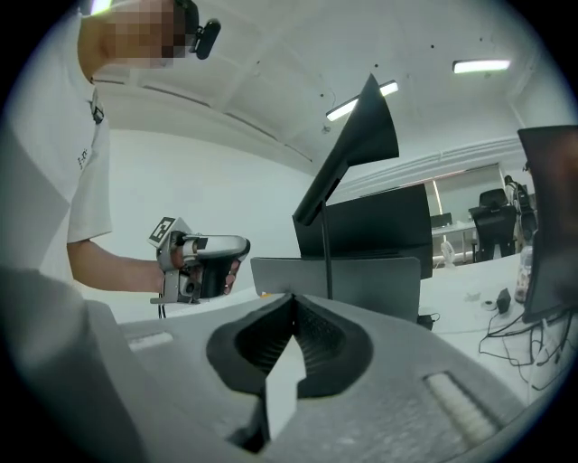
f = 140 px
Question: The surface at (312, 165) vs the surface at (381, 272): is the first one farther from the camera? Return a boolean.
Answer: true

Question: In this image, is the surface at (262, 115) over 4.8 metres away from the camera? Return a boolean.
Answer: false

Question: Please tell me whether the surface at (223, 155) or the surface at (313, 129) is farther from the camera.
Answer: surface at (313, 129)

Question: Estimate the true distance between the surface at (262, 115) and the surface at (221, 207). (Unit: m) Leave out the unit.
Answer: 2.16

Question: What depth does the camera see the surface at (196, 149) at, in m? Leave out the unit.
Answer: 1.41

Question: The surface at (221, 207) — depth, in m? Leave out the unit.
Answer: 1.57

